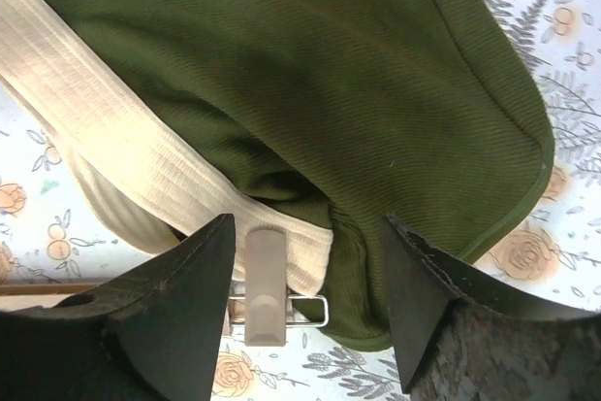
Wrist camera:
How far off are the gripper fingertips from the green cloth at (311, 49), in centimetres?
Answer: 8.9
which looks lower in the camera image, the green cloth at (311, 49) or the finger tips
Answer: The finger tips.
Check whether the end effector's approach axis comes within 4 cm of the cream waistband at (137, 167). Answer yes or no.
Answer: No.
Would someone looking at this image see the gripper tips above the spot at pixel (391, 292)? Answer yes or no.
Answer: Yes.
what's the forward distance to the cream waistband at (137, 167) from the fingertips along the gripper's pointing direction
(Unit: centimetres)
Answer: 4.6
